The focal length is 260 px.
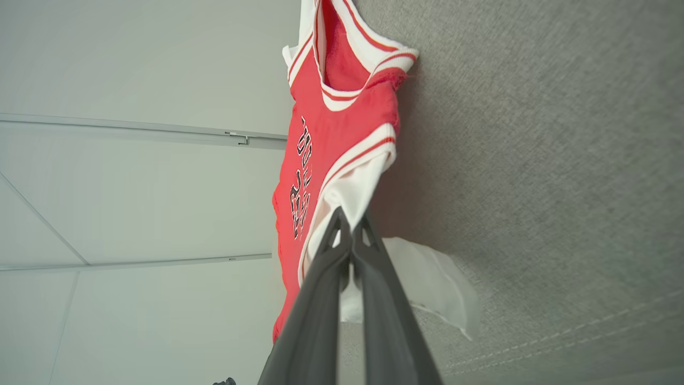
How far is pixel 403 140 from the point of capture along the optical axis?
0.170 meters

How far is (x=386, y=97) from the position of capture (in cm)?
12.6

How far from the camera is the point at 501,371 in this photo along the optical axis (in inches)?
4.93

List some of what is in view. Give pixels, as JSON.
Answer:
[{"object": "white cloth", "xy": [352, 193]}]

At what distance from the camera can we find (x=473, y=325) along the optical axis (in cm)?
13.1

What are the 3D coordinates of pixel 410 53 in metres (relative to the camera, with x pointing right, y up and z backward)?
(0.039, 0.076, -0.146)

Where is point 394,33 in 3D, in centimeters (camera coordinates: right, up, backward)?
(3.3, 9.8, -16.3)

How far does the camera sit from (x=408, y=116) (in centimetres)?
16.3

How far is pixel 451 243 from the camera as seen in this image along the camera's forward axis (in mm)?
143

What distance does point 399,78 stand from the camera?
0.143 meters

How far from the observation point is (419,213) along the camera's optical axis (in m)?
0.163
